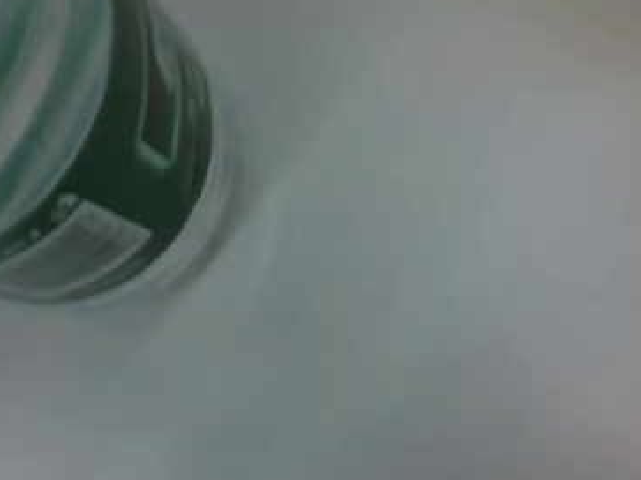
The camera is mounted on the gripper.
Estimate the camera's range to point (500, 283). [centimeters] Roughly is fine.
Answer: 20 cm
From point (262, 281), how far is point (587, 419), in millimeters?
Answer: 66 mm
